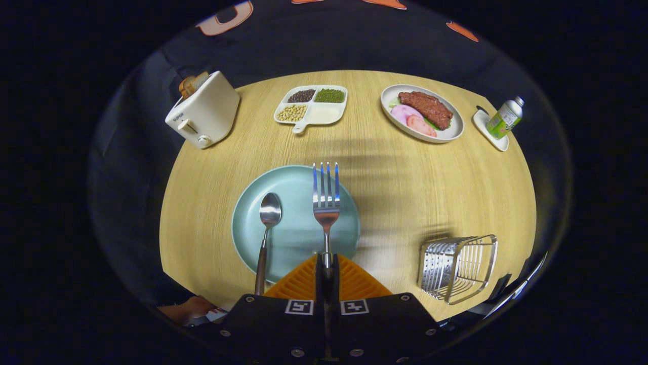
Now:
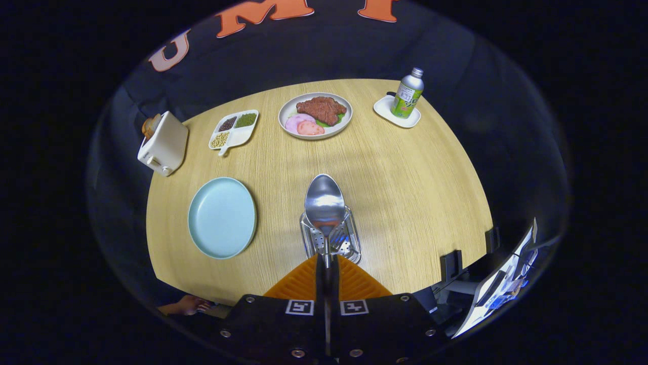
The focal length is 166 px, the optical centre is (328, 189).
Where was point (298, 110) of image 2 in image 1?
[402, 101]
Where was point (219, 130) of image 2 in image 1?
[290, 101]
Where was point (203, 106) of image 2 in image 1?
[260, 75]
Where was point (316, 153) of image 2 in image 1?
[429, 157]
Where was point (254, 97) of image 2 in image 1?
[331, 73]
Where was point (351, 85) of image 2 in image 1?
[443, 89]
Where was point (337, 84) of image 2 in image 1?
[429, 84]
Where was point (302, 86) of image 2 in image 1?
[391, 76]
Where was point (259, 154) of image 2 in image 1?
[355, 142]
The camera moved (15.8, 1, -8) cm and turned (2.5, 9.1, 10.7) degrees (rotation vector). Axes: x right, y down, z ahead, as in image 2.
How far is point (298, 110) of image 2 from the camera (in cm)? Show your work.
Match in image 1: (402, 101)
Lens distortion: too large to triangulate
Depth by eye ≈ 41.0 cm
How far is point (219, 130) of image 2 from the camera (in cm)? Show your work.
Match in image 1: (290, 101)
Lens distortion: too large to triangulate
Depth by eye ≈ 42.5 cm
